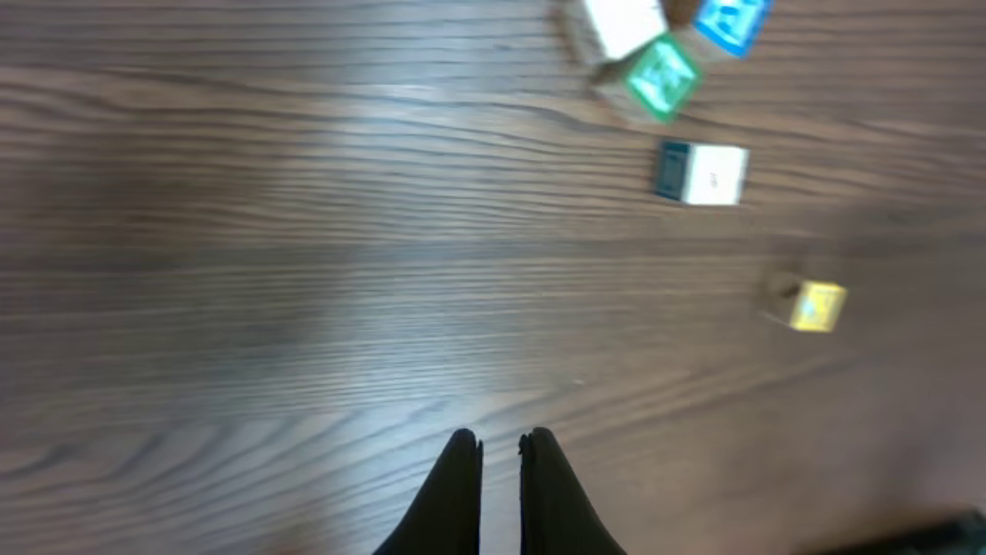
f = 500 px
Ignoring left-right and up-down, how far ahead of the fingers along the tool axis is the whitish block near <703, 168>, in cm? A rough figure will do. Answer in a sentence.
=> The whitish block near <703, 168> lies ahead of the gripper tips, along the gripper axis, by 18 cm.
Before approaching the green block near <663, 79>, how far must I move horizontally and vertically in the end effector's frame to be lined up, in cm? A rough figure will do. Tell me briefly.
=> The gripper should go 8 cm right and 5 cm up.
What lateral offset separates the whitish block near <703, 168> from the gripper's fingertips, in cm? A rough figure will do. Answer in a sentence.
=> The off-center distance of the whitish block near <703, 168> from the gripper centerline is 10 cm right.
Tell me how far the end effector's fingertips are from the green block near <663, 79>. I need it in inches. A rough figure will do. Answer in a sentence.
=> Measured from the fingertips, the green block near <663, 79> is 8 in away.
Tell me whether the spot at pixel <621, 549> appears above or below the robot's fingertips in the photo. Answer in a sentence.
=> In the photo, the spot at pixel <621, 549> is below the robot's fingertips.
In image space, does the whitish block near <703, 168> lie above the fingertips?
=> Yes.
